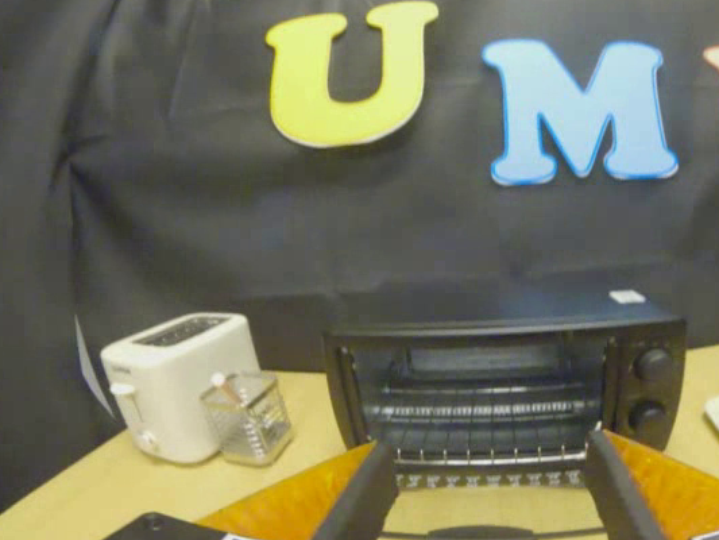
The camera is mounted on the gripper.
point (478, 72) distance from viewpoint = 70.5 centimeters
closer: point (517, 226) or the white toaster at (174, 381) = The white toaster at (174, 381)
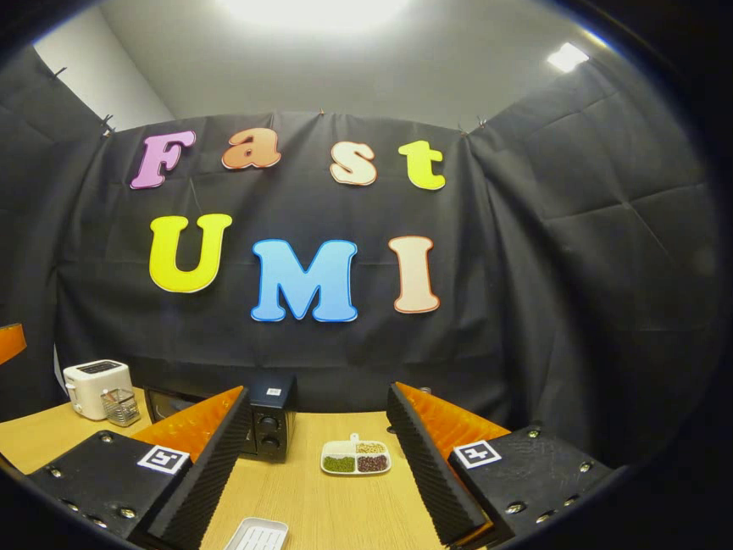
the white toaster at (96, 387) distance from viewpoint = 36.2 centimeters
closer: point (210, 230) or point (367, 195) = Point (210, 230)
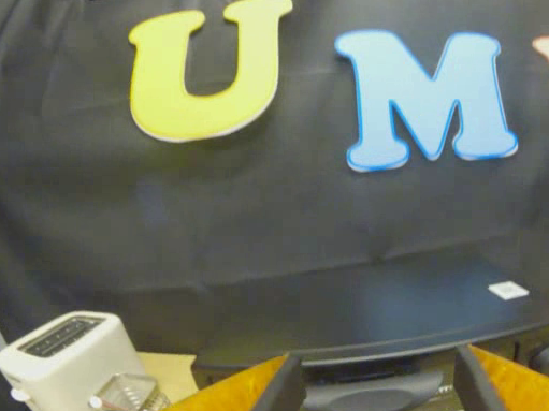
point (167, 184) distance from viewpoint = 66.1 centimeters
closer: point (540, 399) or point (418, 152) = Point (540, 399)
